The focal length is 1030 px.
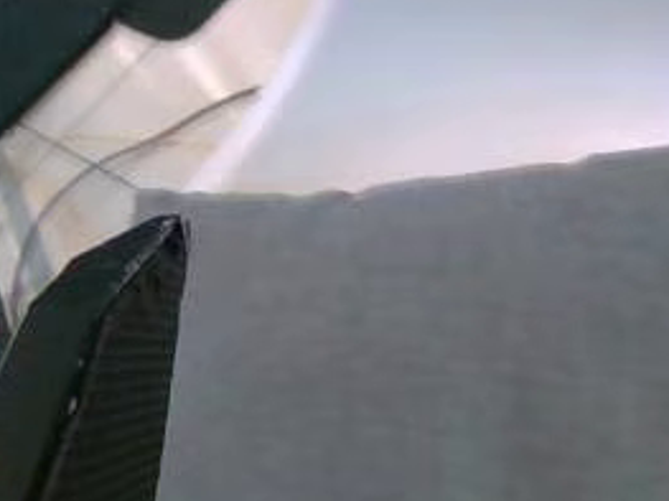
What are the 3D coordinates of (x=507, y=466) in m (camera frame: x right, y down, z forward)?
(0.056, 0.068, 0.338)

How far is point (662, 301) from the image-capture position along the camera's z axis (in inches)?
13.42

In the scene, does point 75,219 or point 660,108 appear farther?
point 75,219

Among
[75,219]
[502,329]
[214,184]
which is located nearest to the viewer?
[502,329]

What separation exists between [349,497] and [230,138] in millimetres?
223

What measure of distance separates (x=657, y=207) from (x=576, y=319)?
1.97 inches

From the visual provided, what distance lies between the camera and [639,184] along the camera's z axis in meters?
0.367

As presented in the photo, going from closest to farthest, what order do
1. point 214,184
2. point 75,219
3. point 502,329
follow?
point 502,329 → point 214,184 → point 75,219

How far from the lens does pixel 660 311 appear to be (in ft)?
1.116

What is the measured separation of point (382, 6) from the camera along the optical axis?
0.491 m

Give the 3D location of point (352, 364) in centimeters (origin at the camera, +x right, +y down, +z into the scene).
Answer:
(0.7, 4.0, 38.2)

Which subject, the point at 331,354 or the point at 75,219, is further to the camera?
the point at 75,219

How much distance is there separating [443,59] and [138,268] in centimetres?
39.6

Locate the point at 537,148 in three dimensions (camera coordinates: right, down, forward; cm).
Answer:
(8.9, -4.5, 44.4)

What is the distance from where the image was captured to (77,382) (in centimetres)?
8.2

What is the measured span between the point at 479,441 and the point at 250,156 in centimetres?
21.4

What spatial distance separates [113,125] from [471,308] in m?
0.922

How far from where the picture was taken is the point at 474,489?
33.9 cm

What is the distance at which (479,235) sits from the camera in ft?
1.291

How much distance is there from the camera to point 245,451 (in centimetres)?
37.6

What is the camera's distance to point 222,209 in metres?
0.444

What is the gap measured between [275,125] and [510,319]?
0.191 meters
